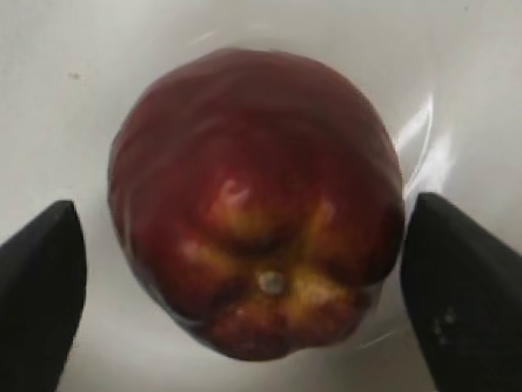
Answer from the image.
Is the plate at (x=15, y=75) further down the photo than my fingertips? No.
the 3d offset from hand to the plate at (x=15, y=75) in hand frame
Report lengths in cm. Left 6.3 cm, up 1.9 cm, forward 5.4 cm.
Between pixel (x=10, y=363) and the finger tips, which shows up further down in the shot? Pixel (x=10, y=363).
